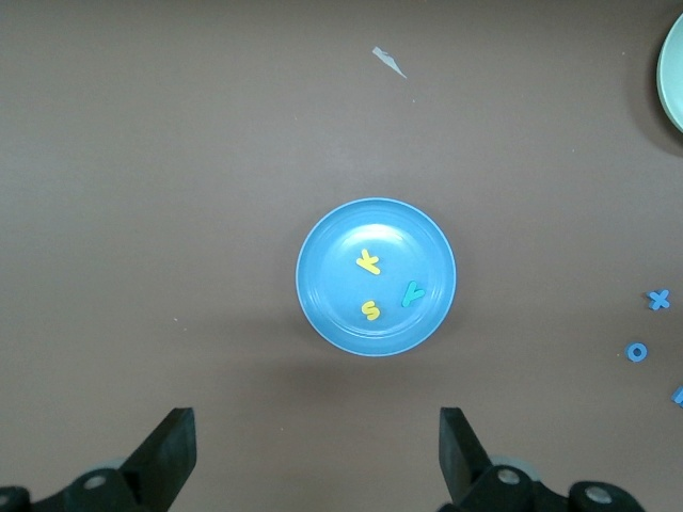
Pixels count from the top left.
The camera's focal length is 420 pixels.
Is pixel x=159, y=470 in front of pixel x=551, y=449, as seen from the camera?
Yes.
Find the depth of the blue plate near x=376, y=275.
Around 0.530 m.
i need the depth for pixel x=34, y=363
Around 0.547 m.
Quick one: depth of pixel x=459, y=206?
Around 0.530 m.
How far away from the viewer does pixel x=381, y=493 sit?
Around 0.557 m.
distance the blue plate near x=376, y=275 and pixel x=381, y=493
Around 0.298 m.
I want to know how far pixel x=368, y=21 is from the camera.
Around 0.515 m.
